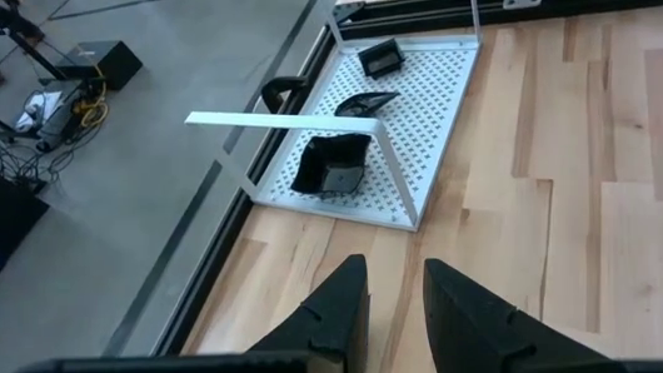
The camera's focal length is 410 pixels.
The spot at (74, 43) appears at a camera distance of 3.50 m.
The spot at (61, 279) appears at a camera distance of 2.03 m.
The spot at (497, 265) appears at a camera distance of 0.37 m.
The spot at (81, 94) appears at a camera distance of 3.03 m.
The spot at (139, 20) appears at a camera distance of 3.70 m.
The spot at (516, 298) appears at a camera distance of 0.35 m.
The camera is separated from the spot at (179, 172) by 2.19 m.
